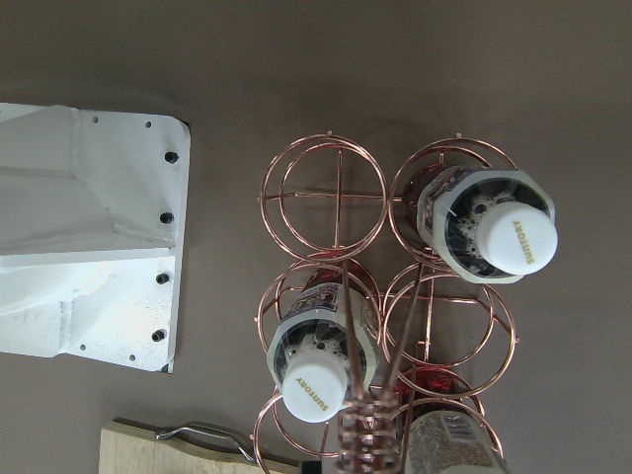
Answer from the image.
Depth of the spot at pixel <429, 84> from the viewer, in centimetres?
40.3 centimetres

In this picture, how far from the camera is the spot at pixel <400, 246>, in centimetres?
42.0 centimetres

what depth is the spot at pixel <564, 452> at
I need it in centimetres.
40.5 centimetres

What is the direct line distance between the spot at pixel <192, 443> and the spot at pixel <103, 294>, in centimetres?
18.1 centimetres

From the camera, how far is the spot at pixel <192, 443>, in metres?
0.481 metres

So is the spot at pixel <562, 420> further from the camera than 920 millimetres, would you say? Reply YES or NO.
NO

